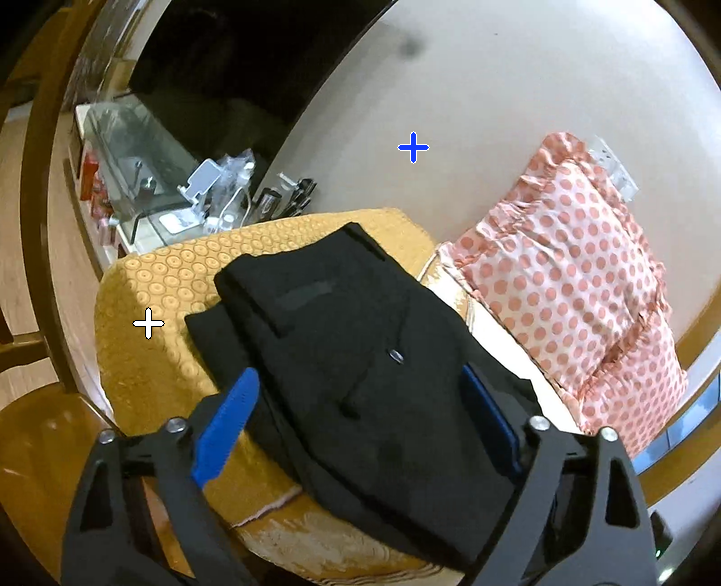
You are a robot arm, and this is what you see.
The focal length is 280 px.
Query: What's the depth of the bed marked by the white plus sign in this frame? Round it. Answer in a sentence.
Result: I'd say 12 cm.
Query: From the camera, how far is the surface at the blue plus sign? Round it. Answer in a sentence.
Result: That's 61 cm.
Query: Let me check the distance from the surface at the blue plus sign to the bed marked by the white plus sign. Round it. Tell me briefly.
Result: About 66 cm.
